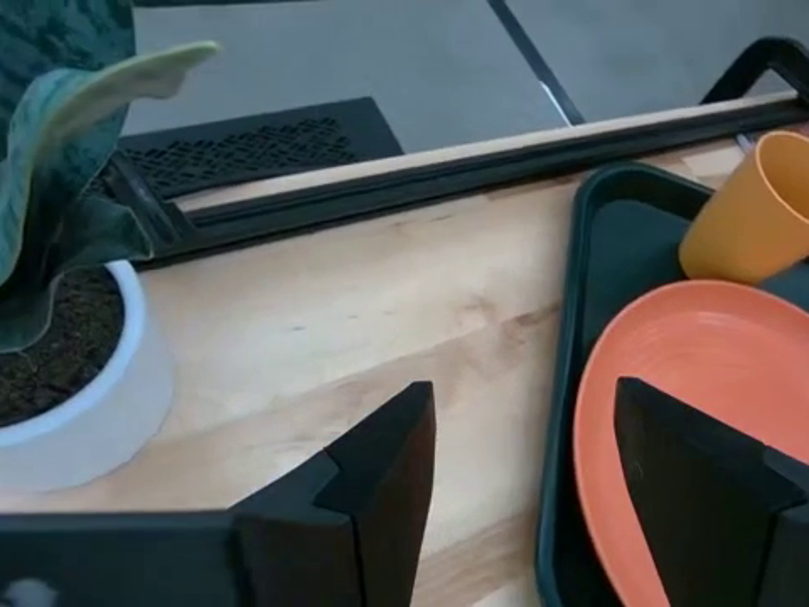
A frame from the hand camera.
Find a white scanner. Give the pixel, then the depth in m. I can't spot any white scanner.
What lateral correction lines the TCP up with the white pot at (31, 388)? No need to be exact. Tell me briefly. Something like 0.17m left.
